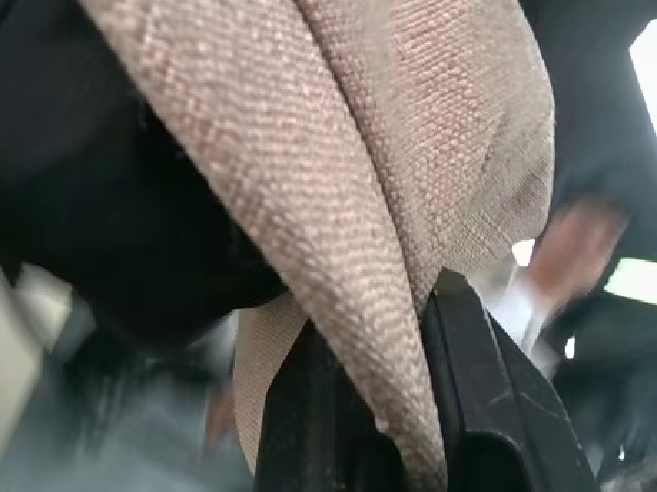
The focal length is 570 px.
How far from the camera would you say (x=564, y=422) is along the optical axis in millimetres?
62

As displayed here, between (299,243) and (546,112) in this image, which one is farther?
(546,112)

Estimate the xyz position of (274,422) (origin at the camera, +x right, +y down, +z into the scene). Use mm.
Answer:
(-6, 20, 63)

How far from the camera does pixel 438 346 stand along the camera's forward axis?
0.227 ft

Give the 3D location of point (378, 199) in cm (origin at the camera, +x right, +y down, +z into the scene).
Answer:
(0.6, -0.5, 6.6)

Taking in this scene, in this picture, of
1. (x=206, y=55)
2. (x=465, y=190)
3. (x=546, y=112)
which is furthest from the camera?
(x=546, y=112)

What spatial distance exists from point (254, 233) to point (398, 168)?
2.3cm

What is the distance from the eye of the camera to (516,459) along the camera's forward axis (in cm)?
5.7

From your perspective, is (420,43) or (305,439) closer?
(305,439)

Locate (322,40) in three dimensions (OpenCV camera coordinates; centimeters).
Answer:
(-0.1, -2.3, 6.2)

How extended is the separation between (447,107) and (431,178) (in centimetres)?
1.4

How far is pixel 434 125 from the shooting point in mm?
87

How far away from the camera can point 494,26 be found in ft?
0.33

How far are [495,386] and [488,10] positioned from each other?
0.233ft

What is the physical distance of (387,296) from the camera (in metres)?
0.06

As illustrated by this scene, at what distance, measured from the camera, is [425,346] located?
70 millimetres

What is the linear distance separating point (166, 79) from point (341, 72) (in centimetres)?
2.0

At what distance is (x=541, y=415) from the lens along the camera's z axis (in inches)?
2.43

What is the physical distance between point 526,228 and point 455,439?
0.08 meters

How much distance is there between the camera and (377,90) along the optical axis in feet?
0.22

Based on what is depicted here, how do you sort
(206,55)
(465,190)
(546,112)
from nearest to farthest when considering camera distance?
(206,55) → (465,190) → (546,112)
